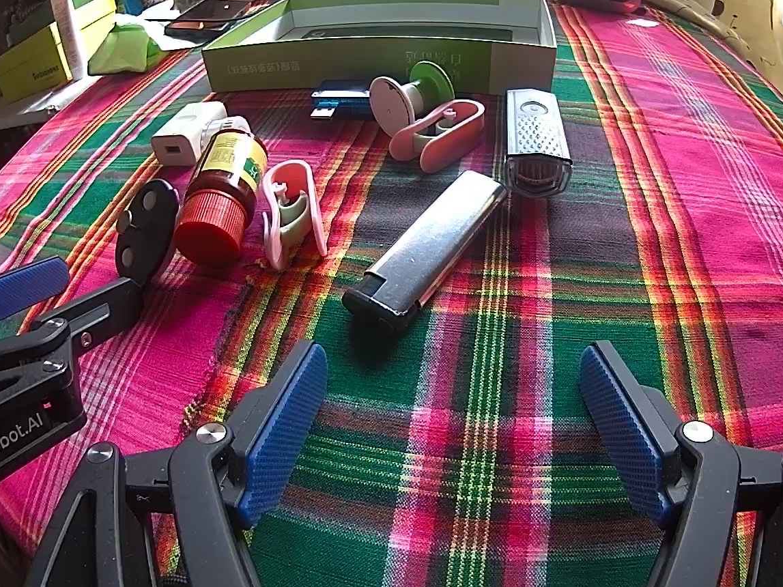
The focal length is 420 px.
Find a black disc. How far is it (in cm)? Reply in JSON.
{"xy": [146, 226], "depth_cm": 13.8}
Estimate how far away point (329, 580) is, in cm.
7.6
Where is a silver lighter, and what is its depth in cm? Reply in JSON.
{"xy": [426, 246], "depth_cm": 14.3}
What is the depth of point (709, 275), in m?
0.144
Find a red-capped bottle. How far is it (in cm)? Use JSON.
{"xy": [224, 192], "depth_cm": 14.4}
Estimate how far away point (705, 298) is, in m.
0.135
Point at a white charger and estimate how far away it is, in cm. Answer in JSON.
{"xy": [187, 137], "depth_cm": 18.7}
